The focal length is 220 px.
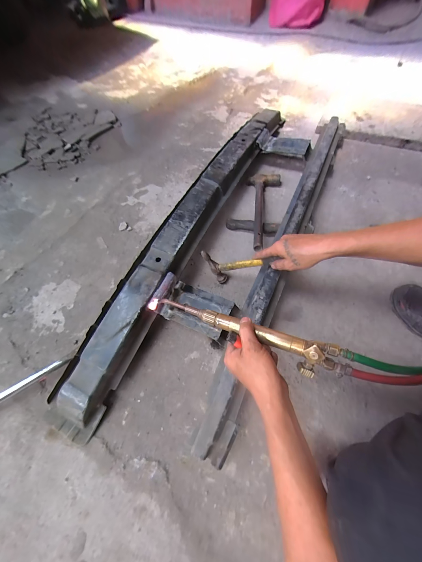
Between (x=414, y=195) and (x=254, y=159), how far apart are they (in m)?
0.55

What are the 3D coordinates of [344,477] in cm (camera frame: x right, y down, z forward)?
(9.8, 14.3, 15.7)

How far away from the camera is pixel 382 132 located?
0.87 meters

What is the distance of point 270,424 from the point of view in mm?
271

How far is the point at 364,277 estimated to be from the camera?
1.963 ft

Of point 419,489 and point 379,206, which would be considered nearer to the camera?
point 419,489

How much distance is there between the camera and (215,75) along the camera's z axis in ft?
3.98

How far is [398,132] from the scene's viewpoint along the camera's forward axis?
864 millimetres

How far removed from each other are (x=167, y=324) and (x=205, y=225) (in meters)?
0.29

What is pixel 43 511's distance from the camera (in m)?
0.38

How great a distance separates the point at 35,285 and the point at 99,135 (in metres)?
0.78

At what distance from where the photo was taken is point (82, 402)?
1.387 feet

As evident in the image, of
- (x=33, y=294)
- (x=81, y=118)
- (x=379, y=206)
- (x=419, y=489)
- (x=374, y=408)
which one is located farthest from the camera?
(x=81, y=118)

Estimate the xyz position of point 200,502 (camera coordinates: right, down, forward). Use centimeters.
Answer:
(-1.9, 40.3, 39.1)

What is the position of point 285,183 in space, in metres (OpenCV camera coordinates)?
(0.274, -0.359, 0.795)

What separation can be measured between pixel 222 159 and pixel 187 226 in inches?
11.58

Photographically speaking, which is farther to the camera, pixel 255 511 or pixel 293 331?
pixel 293 331

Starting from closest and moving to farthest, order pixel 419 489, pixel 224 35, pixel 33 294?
1. pixel 419 489
2. pixel 33 294
3. pixel 224 35

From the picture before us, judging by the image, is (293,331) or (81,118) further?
(81,118)

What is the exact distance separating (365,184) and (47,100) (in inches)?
65.95

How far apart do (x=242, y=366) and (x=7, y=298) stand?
706 mm

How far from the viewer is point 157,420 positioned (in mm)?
458

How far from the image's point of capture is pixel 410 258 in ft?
1.09
